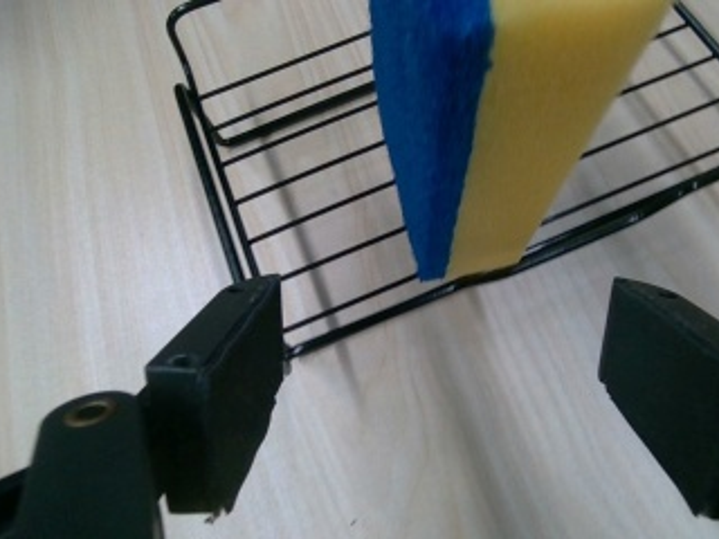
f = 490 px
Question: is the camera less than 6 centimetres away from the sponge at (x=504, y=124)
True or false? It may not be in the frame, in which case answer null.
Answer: false

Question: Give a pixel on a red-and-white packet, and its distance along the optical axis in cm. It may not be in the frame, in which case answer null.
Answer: null

